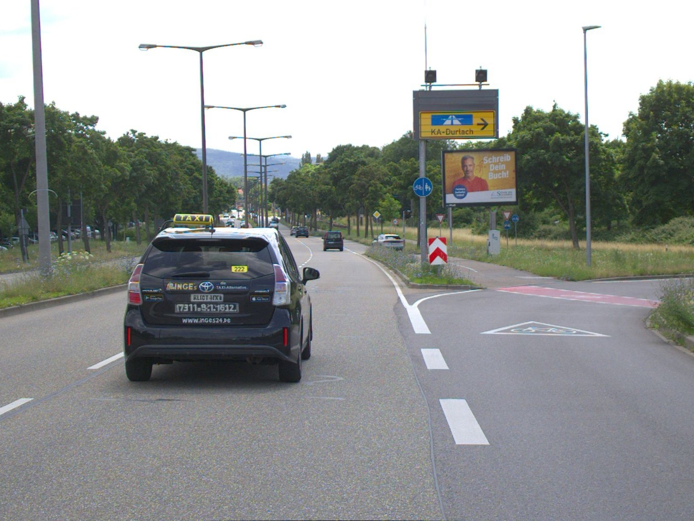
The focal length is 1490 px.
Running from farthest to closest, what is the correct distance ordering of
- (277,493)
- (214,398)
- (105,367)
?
(105,367)
(214,398)
(277,493)

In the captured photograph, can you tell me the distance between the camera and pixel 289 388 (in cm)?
1404

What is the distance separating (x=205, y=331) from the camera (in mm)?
13491

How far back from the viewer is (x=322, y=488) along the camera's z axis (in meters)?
8.70

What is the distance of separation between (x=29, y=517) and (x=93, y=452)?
236 centimetres

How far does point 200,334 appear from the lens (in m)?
13.5

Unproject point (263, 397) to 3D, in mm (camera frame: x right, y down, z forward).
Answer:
(-755, 1221, 13380)

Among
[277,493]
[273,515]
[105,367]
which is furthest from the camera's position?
[105,367]

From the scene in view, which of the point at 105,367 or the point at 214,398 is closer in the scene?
the point at 214,398

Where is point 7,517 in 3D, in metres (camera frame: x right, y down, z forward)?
(-1.77, 1.33, 7.71)

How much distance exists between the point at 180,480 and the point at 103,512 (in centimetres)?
111

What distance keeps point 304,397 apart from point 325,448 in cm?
306

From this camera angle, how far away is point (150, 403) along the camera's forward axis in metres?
12.9

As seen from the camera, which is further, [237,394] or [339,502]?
[237,394]

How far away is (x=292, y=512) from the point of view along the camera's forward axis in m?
7.97

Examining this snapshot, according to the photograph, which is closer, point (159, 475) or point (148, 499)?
point (148, 499)

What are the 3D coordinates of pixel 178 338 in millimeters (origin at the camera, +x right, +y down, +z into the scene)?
(-1536, 709, 13486)

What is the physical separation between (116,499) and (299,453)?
6.50ft

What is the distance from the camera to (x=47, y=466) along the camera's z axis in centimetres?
935

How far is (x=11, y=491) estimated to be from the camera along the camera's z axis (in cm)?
844

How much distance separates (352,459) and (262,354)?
146 inches

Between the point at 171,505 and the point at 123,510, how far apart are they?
1.00 ft

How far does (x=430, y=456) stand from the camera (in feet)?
32.7
